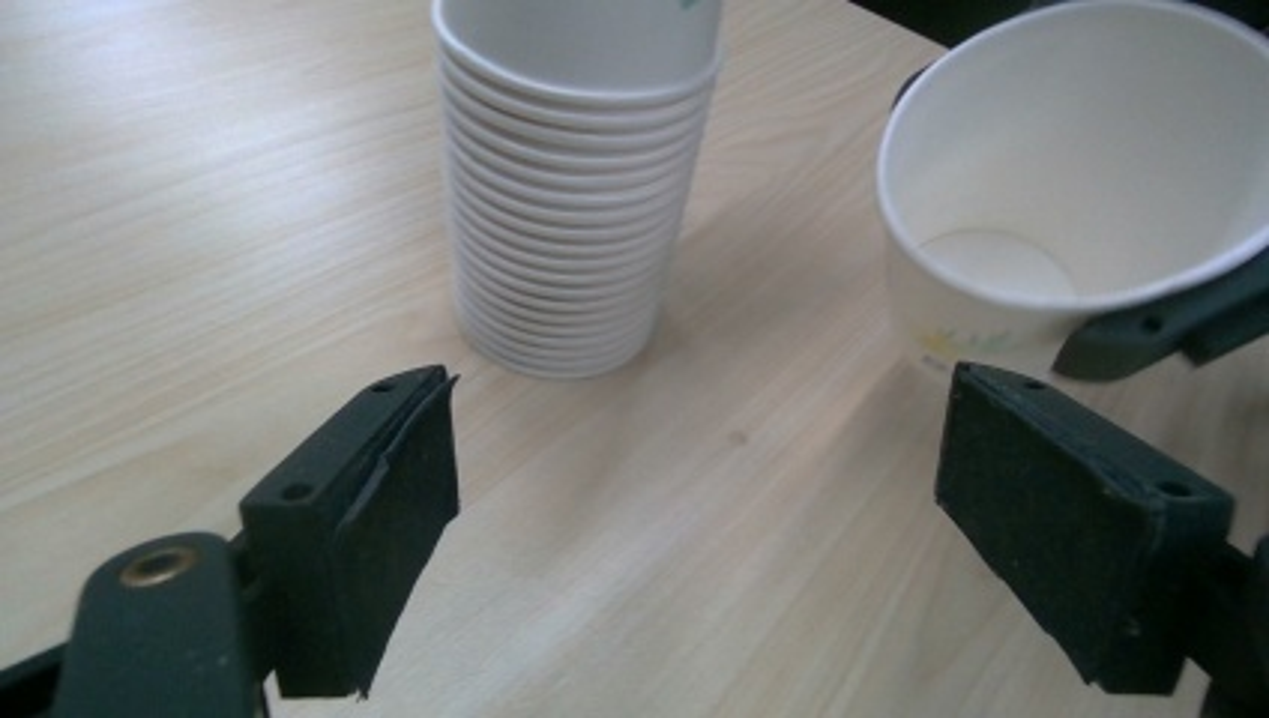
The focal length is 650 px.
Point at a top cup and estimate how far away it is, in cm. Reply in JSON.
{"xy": [570, 52], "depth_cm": 13.7}
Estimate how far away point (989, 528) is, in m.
0.087
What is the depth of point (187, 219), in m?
0.236
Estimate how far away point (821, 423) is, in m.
0.225
